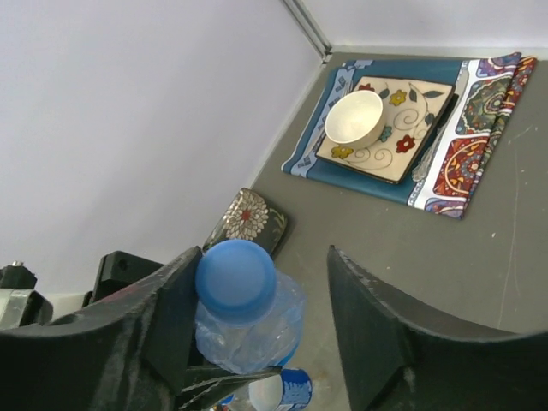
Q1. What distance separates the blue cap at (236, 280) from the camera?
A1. about 12.6cm

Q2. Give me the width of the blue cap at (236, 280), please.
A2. about 3.1cm

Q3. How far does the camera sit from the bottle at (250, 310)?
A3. about 12.4cm

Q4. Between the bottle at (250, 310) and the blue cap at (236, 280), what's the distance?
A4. about 1.2cm

